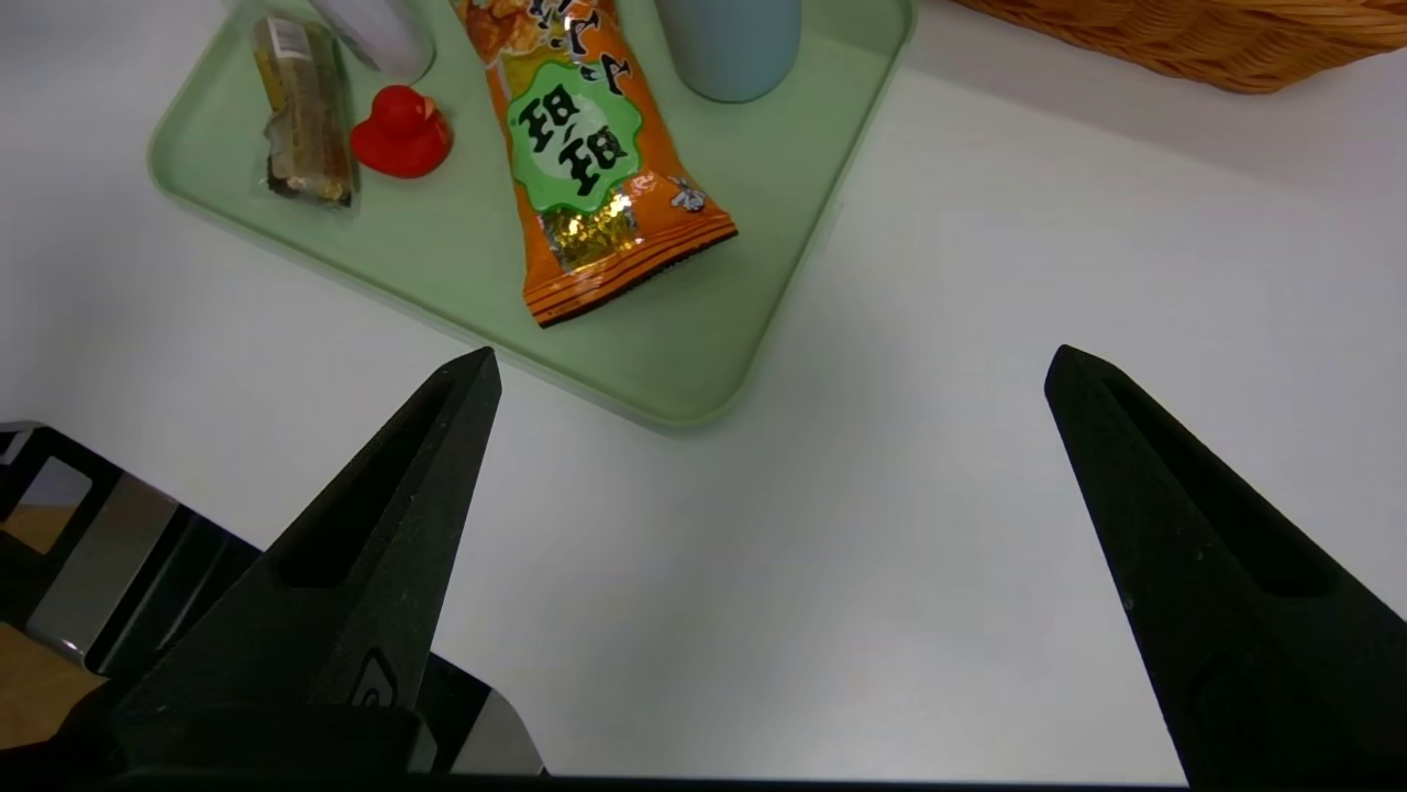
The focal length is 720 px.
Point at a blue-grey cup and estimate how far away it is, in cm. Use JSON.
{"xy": [734, 36], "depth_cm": 32.3}
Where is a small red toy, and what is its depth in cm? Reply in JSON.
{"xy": [402, 139], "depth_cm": 37.1}
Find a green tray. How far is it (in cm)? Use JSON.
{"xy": [656, 350], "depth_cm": 35.5}
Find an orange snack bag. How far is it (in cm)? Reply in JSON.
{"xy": [618, 216], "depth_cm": 33.6}
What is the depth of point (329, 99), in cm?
38.6
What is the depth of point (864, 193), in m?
0.36
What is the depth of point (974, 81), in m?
0.37
